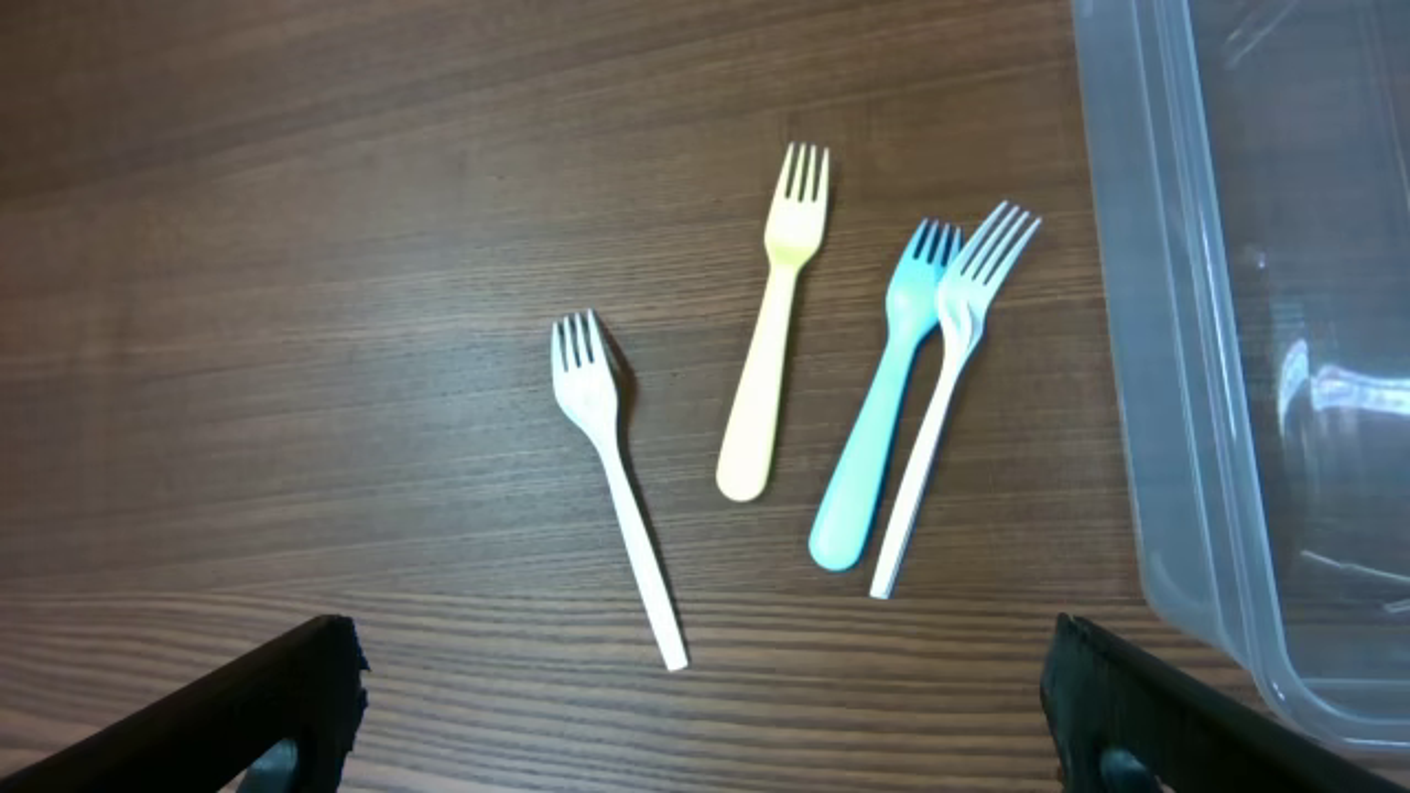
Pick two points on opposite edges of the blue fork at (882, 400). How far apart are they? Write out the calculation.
Actual size ≈ 15.9 cm
Edges: (828, 569), (939, 223)
Size in the image = √((939 − 828)² + (569 − 223)²) = 363 px
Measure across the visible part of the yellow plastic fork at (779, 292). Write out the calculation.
Actual size ≈ 16.5 cm
Edges: (733, 498), (813, 145)
Size in the image = √((813 − 733)² + (498 − 145)²) = 362 px
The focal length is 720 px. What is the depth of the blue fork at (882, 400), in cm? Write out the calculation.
Depth = focal length × actual size ÷ size in the image = 720 × 15.9 ÷ 363 = 31.5 cm
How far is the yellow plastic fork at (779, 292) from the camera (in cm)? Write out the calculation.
Depth = focal length × actual size ÷ size in the image = 720 × 16.5 ÷ 362 = 32.8 cm
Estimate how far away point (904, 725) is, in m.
0.292
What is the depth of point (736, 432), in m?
0.314
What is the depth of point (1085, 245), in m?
0.305
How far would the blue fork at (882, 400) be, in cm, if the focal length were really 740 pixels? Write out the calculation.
Depth = focal length × actual size ÷ size in the image = 740 × 15.9 ÷ 363 = 32.4 cm
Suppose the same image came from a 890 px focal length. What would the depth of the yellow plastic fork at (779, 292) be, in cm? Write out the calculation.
Depth = focal length × actual size ÷ size in the image = 890 × 16.5 ÷ 362 = 40.6 cm
